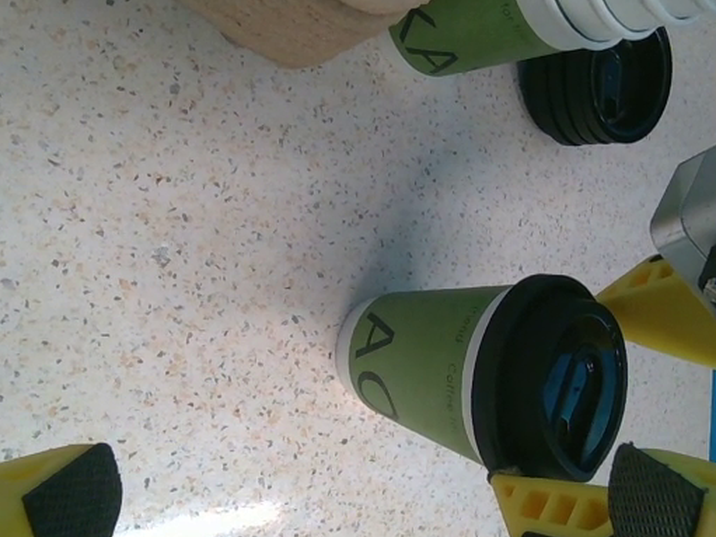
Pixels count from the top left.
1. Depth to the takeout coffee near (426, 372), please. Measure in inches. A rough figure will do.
9in
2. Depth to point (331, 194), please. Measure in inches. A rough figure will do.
11in
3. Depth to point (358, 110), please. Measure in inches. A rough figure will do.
12in
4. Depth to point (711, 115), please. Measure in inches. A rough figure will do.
24in
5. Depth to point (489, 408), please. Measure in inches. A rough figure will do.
8in
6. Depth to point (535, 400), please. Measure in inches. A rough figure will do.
7in
